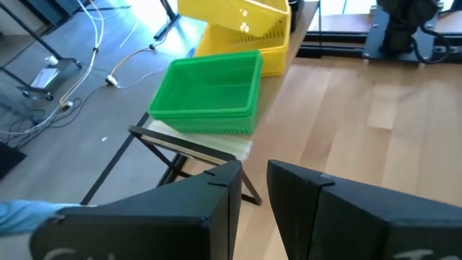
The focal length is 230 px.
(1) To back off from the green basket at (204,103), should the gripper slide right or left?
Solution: right
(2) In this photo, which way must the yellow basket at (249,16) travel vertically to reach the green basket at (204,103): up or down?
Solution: down
